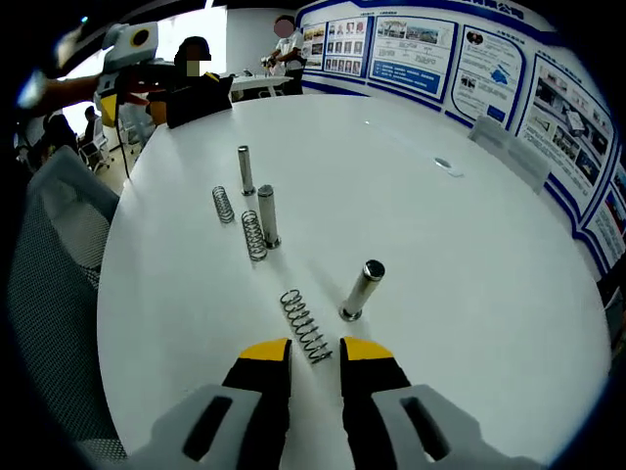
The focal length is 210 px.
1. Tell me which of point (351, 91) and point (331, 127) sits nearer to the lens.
Point (331, 127).
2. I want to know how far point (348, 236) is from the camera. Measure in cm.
I'd estimate 19.4 cm.
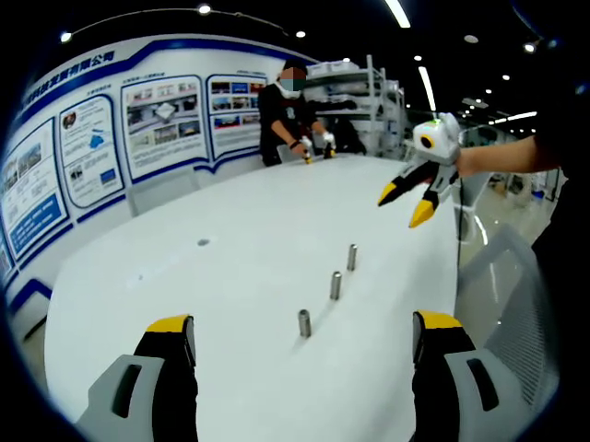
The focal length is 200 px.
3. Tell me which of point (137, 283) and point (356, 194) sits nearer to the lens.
Point (137, 283).
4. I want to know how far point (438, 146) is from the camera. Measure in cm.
I'd estimate 23.4 cm.
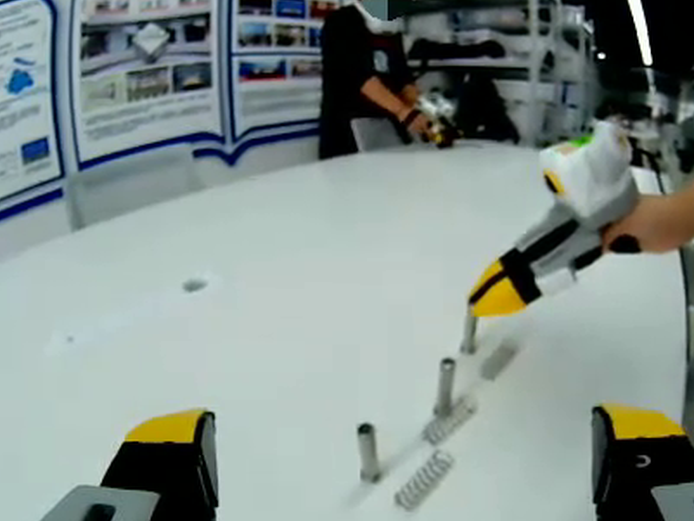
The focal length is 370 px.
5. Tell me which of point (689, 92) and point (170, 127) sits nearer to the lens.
Point (170, 127).
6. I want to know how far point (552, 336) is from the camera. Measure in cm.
I'd estimate 35.2 cm.
